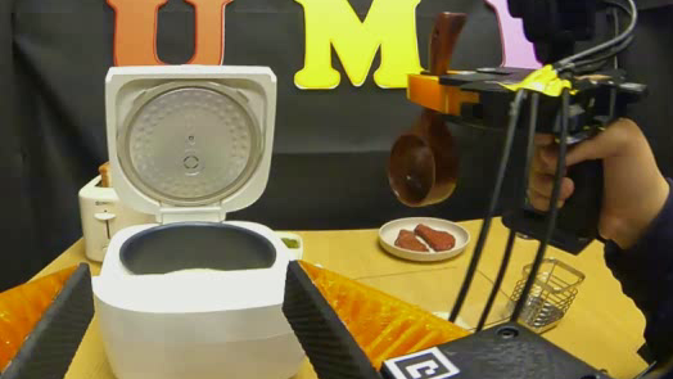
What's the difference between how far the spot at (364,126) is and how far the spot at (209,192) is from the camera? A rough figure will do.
The distance from the camera to the spot at (364,126) exceeds that to the spot at (209,192) by 46 cm.

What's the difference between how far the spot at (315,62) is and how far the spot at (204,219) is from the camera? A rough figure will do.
The distance from the camera to the spot at (315,62) exceeds that to the spot at (204,219) by 38 cm.

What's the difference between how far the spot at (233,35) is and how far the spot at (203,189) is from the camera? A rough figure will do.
The distance from the camera to the spot at (233,35) exceeds that to the spot at (203,189) by 34 cm.

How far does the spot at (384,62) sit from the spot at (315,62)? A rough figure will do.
Going straight from the spot at (315,62) to the spot at (384,62) covers 18 cm.

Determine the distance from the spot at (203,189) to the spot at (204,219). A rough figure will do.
The spot at (203,189) and the spot at (204,219) are 5 cm apart.

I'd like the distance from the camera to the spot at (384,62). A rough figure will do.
The range from the camera to the spot at (384,62) is 101 cm.

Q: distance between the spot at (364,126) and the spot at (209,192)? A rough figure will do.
The spot at (364,126) and the spot at (209,192) sit about 56 cm from each other.

